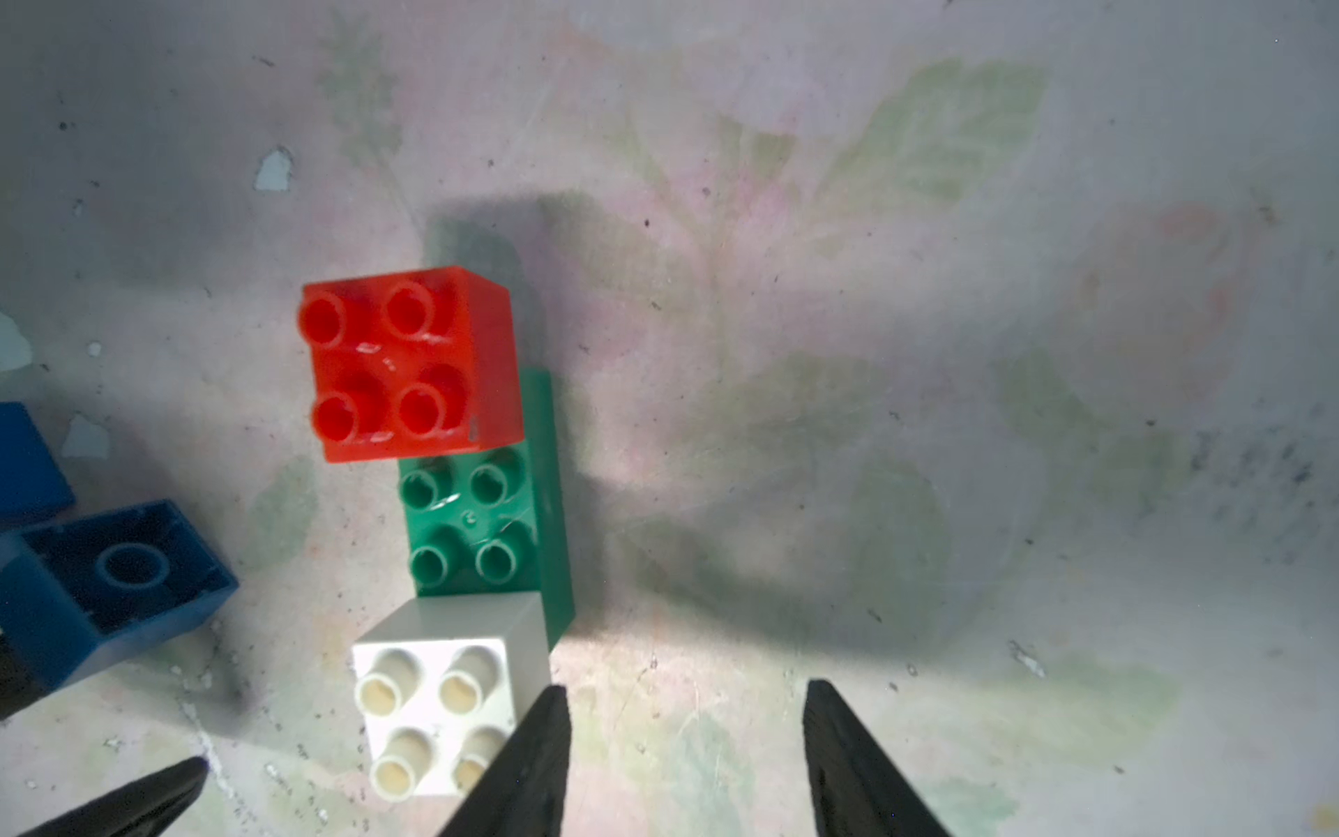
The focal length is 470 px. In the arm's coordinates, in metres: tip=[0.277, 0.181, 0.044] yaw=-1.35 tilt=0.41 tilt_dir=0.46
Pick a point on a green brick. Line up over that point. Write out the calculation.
Green brick: at (481, 501)
Spot straight below the gripper: (687, 623)
Error right in the image ≈ -0.041 m
Error up in the image ≈ 0.035 m
Image right, in the arm's axes = (cos(yaw), sin(yaw)) = (cos(-1.35), sin(-1.35)) = (0.219, -0.976)
Image up, in the arm's axes = (-sin(yaw), cos(yaw)) = (0.976, 0.219)
Move = error right × image right + error up × image up = -0.041 × (0.219, -0.976) + 0.035 × (0.976, 0.219) = (0.025, 0.048) m
Goal = tip + move = (0.277, 0.181) + (0.025, 0.048) = (0.302, 0.229) m
Length of the move = √(0.025² + 0.048²) = 0.054 m
Lined up before the move (within 0.02 m)? 0.054 ≥ 0.02, so no
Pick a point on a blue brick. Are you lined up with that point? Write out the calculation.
Blue brick: at (118, 579)
Spot straight below the gripper: (687, 623)
Error right in the image ≈ -0.142 m
Error up in the image ≈ 0.013 m
Image right, in the arm's axes = (cos(yaw), sin(yaw)) = (cos(-1.35), sin(-1.35)) = (0.219, -0.976)
Image up, in the arm's axes = (-sin(yaw), cos(yaw)) = (0.976, 0.219)
Move = error right × image right + error up × image up = -0.142 × (0.219, -0.976) + 0.013 × (0.976, 0.219) = (-0.018, 0.141) m
Goal = tip + move = (0.277, 0.181) + (-0.018, 0.141) = (0.259, 0.322) m
Length of the move = √((-0.018)² + 0.141²) = 0.142 m
Lined up (within 0.02 m)? 0.142 ≥ 0.02, so no
